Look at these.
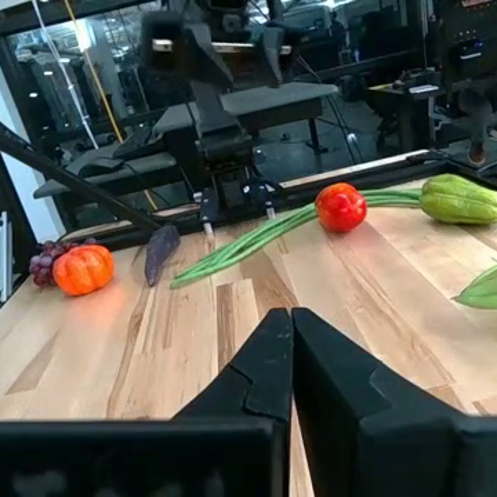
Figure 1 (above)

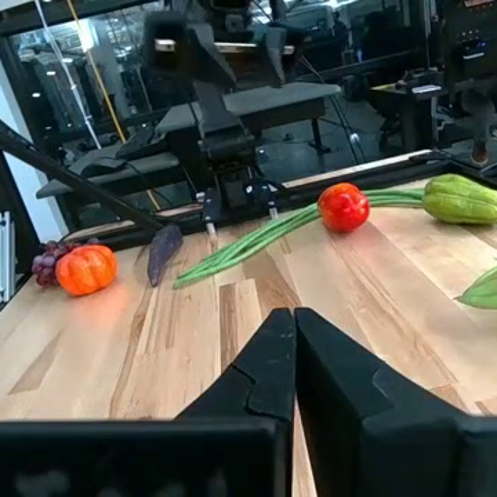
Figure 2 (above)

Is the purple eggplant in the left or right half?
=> Left
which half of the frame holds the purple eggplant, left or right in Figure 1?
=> Left
